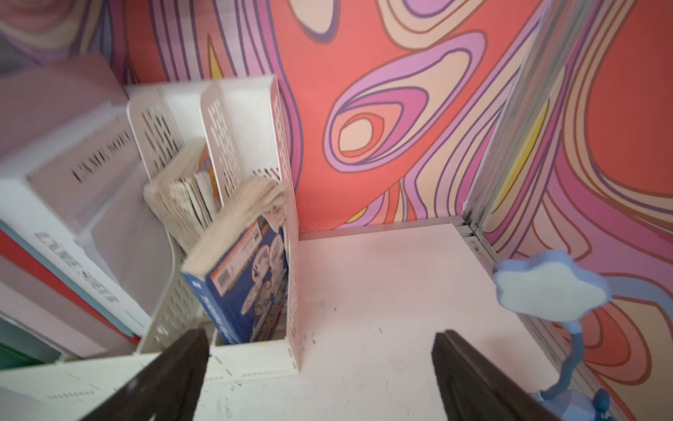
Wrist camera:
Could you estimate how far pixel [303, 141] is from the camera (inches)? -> About 16 in from the camera.
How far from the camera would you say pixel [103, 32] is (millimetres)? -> Roughly 305 mm.
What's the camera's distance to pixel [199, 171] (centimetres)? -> Somewhere near 30 cm.
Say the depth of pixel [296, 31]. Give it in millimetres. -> It's roughly 316 mm from the lens.
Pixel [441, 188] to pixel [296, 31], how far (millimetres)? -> Around 377 mm, point to point.
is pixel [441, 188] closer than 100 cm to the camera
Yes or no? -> yes
